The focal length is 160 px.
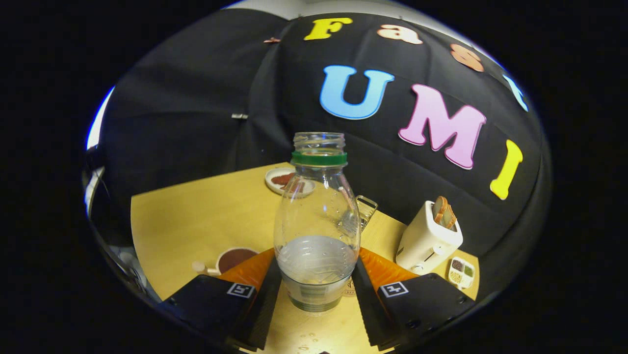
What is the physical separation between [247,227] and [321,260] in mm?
327

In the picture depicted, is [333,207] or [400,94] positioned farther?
[400,94]

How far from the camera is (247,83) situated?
730mm

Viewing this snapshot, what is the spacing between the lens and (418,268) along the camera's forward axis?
26.8 cm

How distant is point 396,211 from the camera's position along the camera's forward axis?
60.1 cm

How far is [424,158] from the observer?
49.1 cm

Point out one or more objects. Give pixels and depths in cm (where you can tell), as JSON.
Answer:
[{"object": "bottle", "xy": [317, 221], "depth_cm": 9.0}, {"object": "bench", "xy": [196, 216], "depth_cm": 33.4}, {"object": "cup", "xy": [234, 259]}]

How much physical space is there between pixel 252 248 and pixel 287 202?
27.7 centimetres

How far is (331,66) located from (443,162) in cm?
67.9

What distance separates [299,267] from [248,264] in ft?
0.142

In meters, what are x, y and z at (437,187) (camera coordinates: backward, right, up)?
(-0.486, 0.449, -0.015)

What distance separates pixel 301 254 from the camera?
0.091 meters

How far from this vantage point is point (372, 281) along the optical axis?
81mm

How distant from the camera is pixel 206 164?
0.818m

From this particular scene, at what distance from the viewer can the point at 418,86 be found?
1.352ft

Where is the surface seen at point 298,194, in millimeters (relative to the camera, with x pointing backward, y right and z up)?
(-92, -11, -7)

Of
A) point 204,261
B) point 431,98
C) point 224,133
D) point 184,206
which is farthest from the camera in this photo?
point 224,133

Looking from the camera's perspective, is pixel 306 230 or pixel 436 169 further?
pixel 436 169
